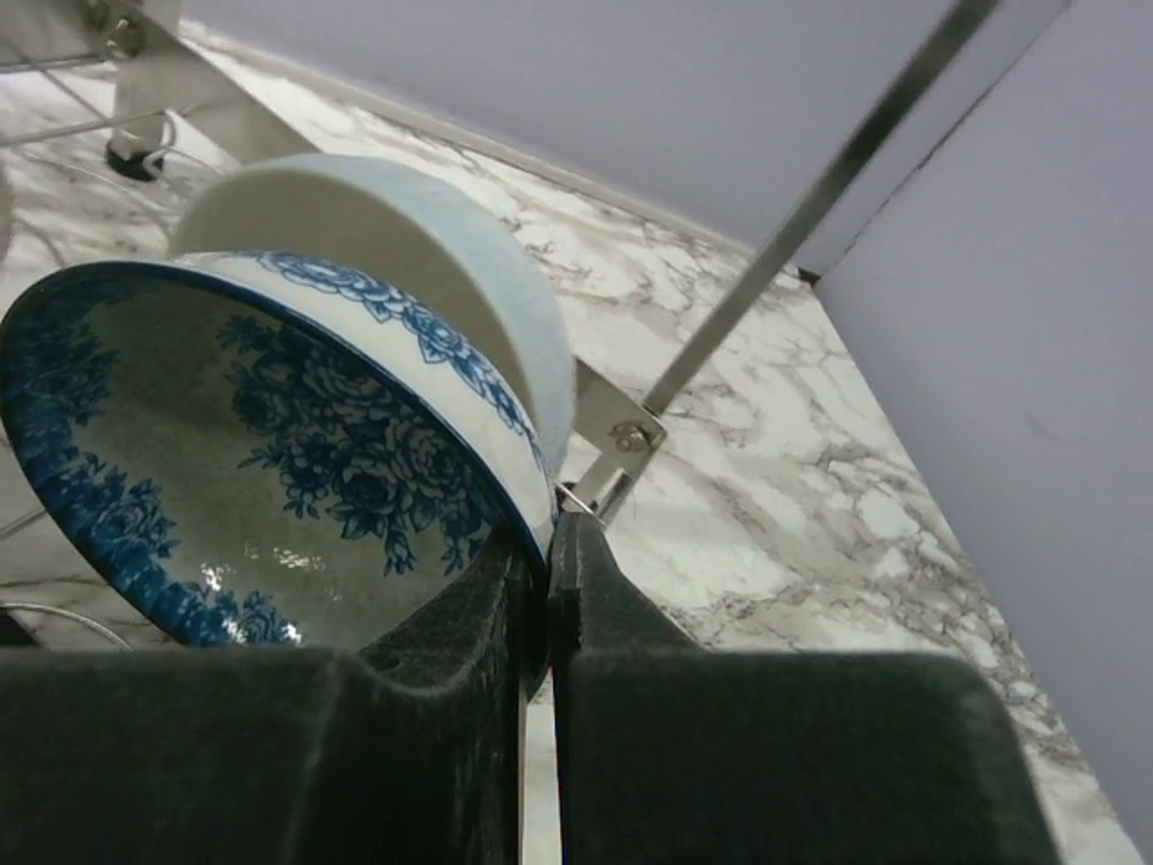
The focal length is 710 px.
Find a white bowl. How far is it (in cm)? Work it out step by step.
Position in the image: (382, 217)
Opposite edges: (233, 175), (573, 371)
Size in pixels = sqrt((573 - 233)^2 + (371 - 175)^2) = 392 px
True size: about 9.1 cm
Depth = focal length * true size / size in pixels = 710 * 9.1 / 392 = 16.5 cm
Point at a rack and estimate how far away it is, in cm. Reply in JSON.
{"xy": [170, 91], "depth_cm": 28.9}
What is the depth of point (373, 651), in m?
0.078
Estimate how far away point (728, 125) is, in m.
0.573
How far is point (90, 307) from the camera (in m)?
0.131
